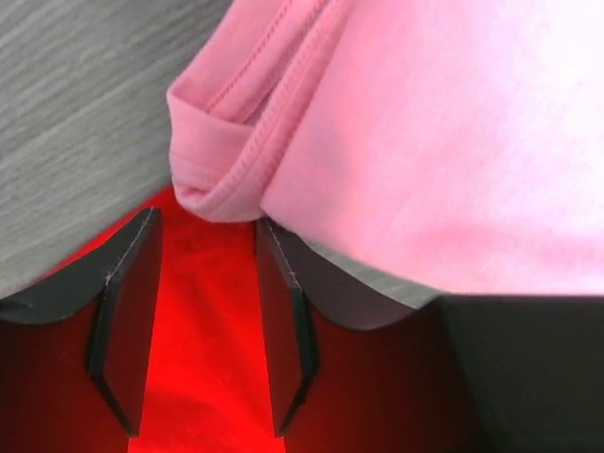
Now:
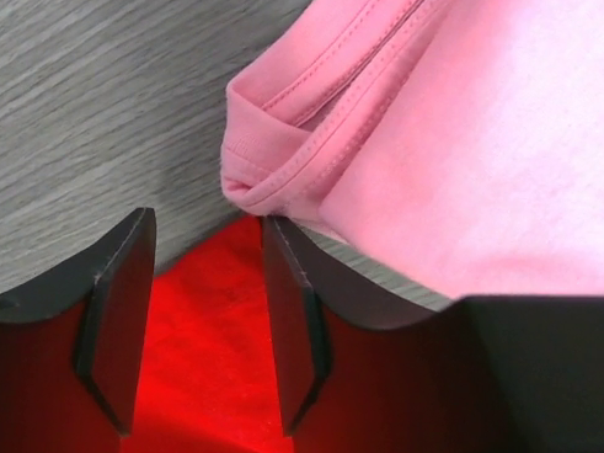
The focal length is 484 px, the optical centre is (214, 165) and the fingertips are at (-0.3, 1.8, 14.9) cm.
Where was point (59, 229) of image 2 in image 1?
[9, 199]
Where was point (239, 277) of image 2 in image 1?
[193, 229]
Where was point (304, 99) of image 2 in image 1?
[244, 93]
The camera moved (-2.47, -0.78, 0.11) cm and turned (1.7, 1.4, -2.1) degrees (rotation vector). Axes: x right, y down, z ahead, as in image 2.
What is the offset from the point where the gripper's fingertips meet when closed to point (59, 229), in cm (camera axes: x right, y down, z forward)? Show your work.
Same point in image 1: (9, 199)
Lens distortion: small
With the camera's turn undone = (9, 199) rotated by (-1.7, -1.4, 2.1) degrees = (-7, 206)
Shift in x = -7 − 59 = -66 px
Pixels from centre = -7 − 214 = -221 px
Depth = (focal length × move right − pixels from centre × move ahead) / shift = (484 × (-2.47) − (-221) × 0.11) / (-66) = (-1195.48 − (-24.31)) / (-66) = -1171.17 / (-66) = 17.7 cm
Right of the camera = (x − centre x) × depth / focal length = (59 − 214) × 17.7 / 484 = -5.7 cm
Down from the camera = (y − centre y) × depth / focal length = (229 − 165) × 17.7 / 484 = 2.3 cm
From the fingertips = (right, down, depth) − fingertips = (-5.7, 2.3, 17.7) − (-0.3, 1.8, 14.9) = (-5.4, 0.5, 2.8) cm
Would the fingertips close on that exact spot? no
